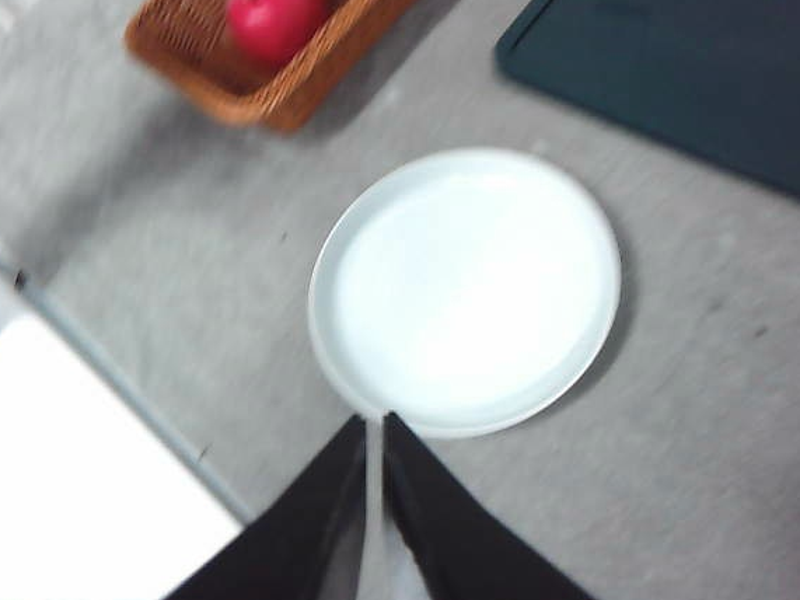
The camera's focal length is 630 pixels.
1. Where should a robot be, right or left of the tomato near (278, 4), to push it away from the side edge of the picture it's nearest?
left
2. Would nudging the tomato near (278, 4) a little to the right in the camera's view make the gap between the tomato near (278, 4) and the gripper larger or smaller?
smaller
